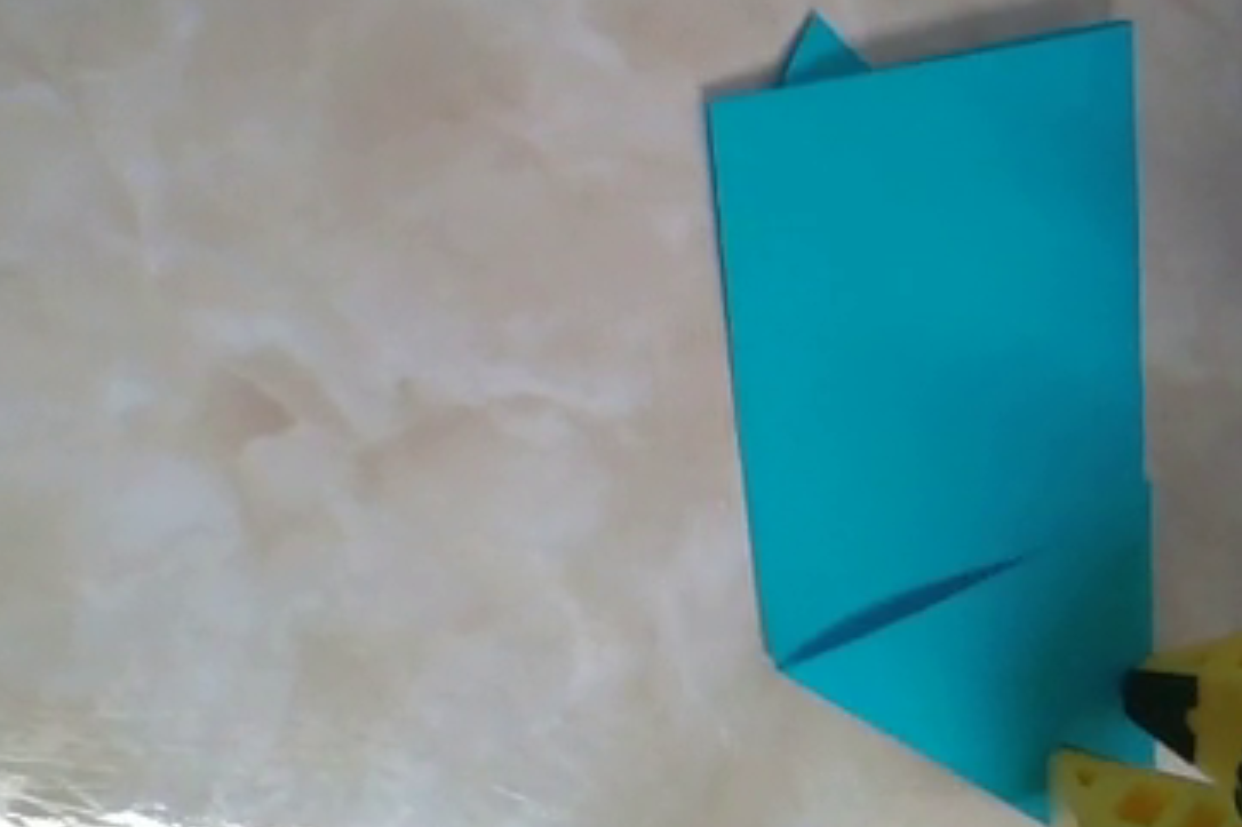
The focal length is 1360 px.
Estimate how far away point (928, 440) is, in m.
0.255
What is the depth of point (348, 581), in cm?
20.3
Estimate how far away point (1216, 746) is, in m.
0.277
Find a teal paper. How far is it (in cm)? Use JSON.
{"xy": [928, 221], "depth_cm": 24.9}
